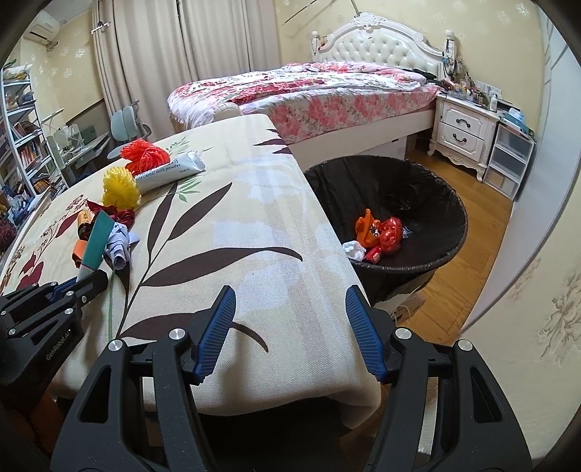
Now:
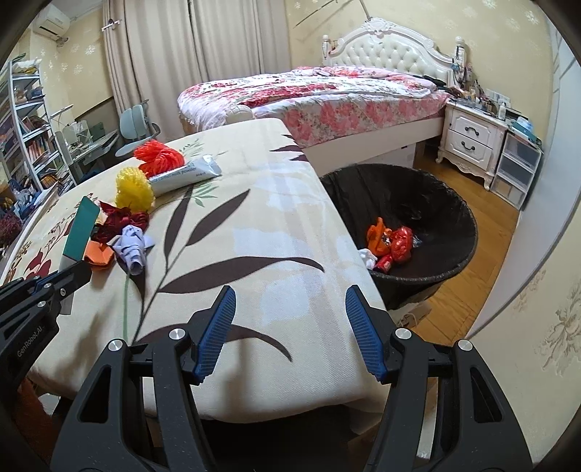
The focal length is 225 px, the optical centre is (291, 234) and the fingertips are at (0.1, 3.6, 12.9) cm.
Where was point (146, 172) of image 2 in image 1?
[132, 171]
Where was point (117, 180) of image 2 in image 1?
[104, 180]
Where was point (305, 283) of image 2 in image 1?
[282, 273]
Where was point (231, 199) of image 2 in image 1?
[213, 193]
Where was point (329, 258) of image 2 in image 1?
[308, 247]
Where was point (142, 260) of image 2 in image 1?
[126, 255]
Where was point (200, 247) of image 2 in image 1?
[182, 240]
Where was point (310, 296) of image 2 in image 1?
[287, 285]
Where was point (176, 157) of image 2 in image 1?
[161, 155]
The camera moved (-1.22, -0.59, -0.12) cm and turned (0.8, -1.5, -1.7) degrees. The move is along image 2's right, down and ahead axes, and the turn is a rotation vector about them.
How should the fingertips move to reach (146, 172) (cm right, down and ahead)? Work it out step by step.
Match in image 1: (132, 171)
Lens distortion: too large to triangulate
Depth by eye: about 25.6 cm
Right of the camera: about -20.2 cm
Down from the camera: about -8.6 cm
From the fingertips = (right, down, depth) - fingertips = (-20.2, -8.6, 25.6) - (0.1, 3.6, 12.9) = (-20.3, -12.2, 12.7) cm
Is that point where the fingertips would close? no
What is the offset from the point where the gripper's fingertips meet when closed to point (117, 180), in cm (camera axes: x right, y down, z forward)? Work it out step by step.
Match in image 1: (104, 180)
Lens distortion: too large to triangulate
Depth by eye: about 21.3 cm
Right of the camera: about -21.8 cm
Down from the camera: about -6.7 cm
From the fingertips = (right, down, depth) - fingertips = (-21.8, -6.7, 21.3) - (0.1, 3.6, 12.9) = (-21.9, -10.3, 8.4) cm
Is that point where the fingertips would close? no
